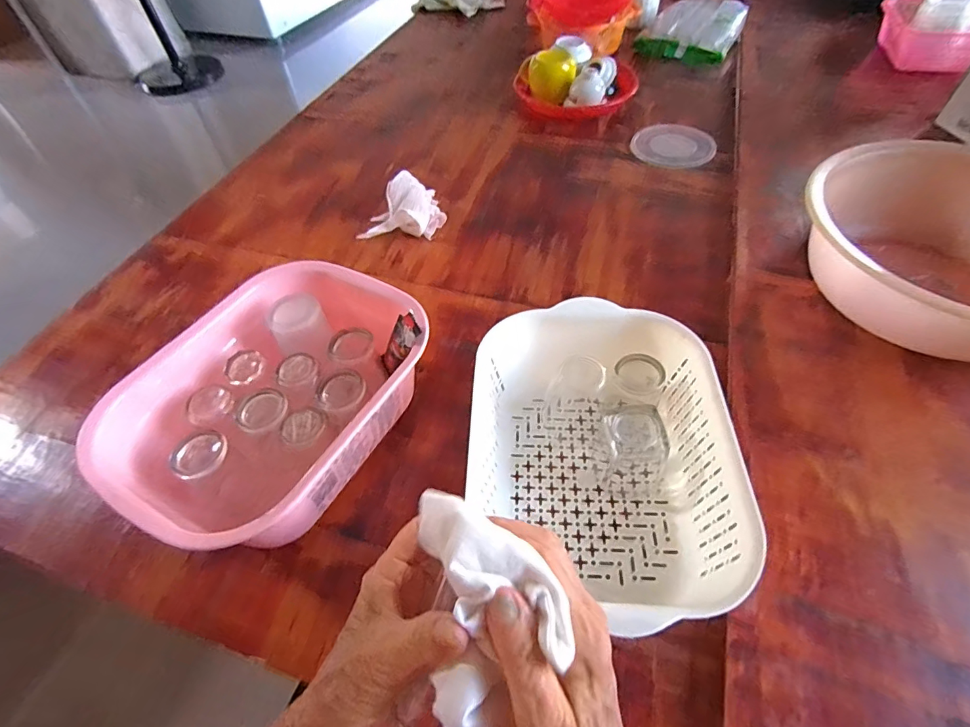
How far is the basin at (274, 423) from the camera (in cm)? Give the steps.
Edge pixels: (141, 530), (388, 283)
Physical size ≈ 36.5 cm
Size in pixels = √((388 − 141)² + (530 − 283)²) = 349 px
Focal length ≈ 470 px
Depth = focal length × physical size ÷ size in pixels = 470 × 36.5 ÷ 349 = 49.2 cm
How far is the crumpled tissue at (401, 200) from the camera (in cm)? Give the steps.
Edge pixels: (356, 237), (446, 216)
Physical size ≈ 14.8 cm
Size in pixels = √((446 − 356)² + (237 − 216)²) = 92 px
Depth = focal length × physical size ÷ size in pixels = 470 × 14.8 ÷ 92 = 75.6 cm
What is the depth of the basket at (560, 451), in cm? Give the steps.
Edge pixels: (618, 305), (618, 638)
Physical size ≈ 31.2 cm
Size in pixels = 638 − 305 = 333 px
Depth = focal length × physical size ÷ size in pixels = 470 × 31.2 ÷ 333 = 44.0 cm
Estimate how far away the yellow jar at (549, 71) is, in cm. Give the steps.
Edge pixels: (554, 46), (554, 105)
Physical size ≈ 12.2 cm
Size in pixels = 105 − 46 = 59 px
Depth = focal length × physical size ÷ size in pixels = 470 × 12.2 ÷ 59 = 97.2 cm
